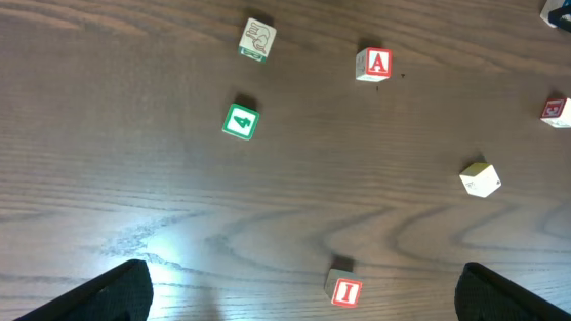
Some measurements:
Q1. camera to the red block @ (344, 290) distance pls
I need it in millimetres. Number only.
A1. 369

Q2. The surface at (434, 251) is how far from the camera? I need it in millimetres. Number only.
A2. 423

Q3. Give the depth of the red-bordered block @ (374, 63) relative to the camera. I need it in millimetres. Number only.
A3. 359

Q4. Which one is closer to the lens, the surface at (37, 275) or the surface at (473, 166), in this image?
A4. surface at (37, 275)

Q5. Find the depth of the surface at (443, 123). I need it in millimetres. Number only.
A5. 414

